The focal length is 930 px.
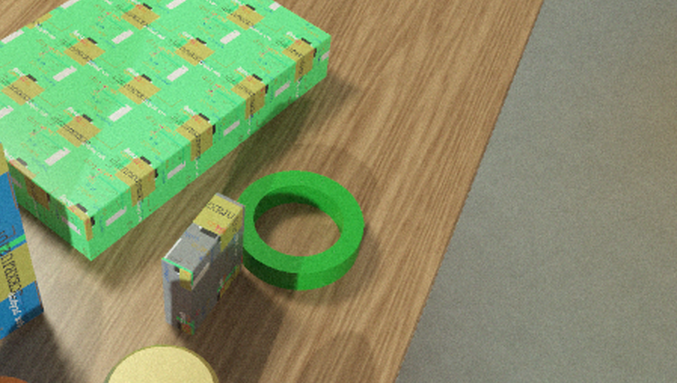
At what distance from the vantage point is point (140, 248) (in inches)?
30.44

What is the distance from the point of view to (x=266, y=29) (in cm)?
88.7

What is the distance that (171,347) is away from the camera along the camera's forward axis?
591 mm

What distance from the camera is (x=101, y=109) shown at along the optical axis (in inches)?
31.39

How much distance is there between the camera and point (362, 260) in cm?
79.0

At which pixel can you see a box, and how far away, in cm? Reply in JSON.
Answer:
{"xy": [202, 263], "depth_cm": 67.4}

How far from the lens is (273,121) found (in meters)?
0.885

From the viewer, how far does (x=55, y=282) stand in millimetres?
742

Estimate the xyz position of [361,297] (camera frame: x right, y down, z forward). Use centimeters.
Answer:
(1.8, 8.7, 76.5)

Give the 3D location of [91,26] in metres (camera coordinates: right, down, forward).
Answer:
(-0.228, -0.152, 0.864)

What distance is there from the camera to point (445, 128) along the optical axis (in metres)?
0.903
